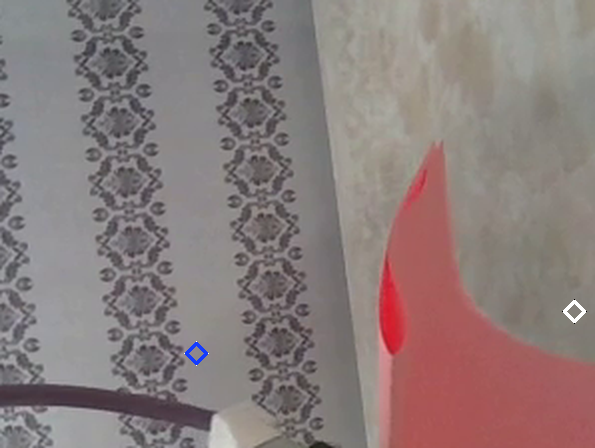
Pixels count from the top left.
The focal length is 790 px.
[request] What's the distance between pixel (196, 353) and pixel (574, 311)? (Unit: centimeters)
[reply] 55.6 cm
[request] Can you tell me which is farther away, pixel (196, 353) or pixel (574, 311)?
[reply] pixel (196, 353)
